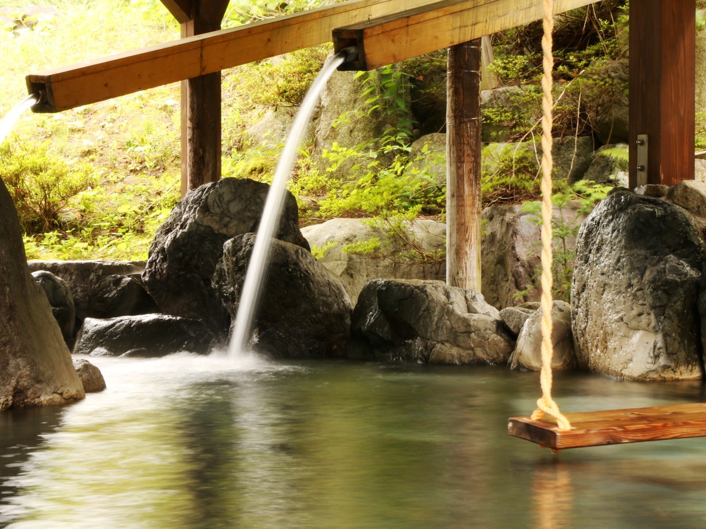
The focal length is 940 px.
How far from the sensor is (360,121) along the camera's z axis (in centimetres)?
1397

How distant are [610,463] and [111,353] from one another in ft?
18.8

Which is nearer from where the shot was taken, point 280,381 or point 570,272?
point 280,381

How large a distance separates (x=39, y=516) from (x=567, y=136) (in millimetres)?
9747

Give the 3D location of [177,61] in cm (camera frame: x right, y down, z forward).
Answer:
(-136, -158, 728)

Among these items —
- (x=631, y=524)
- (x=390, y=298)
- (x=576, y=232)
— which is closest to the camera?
(x=631, y=524)

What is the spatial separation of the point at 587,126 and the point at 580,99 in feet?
1.78

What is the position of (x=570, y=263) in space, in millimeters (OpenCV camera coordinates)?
(2208, -15, 9611)

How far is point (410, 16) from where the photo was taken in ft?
19.9

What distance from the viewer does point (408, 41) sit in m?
6.08

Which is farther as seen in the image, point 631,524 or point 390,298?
point 390,298

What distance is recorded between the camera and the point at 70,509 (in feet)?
11.3

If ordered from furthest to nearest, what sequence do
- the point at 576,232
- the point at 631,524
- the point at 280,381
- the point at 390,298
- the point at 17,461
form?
the point at 576,232 → the point at 390,298 → the point at 280,381 → the point at 17,461 → the point at 631,524

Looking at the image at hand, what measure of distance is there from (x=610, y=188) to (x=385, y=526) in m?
8.05

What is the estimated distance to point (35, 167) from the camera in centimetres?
1415

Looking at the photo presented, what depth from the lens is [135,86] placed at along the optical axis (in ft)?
23.0

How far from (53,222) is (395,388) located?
10010 mm

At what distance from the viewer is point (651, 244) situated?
702cm

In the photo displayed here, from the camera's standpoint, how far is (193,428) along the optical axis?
5.02 meters

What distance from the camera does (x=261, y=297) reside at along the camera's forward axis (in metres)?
8.55

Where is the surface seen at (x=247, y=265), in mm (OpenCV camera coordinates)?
(-956, 13, 8513)

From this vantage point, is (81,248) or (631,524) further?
(81,248)

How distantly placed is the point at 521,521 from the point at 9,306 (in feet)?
11.7
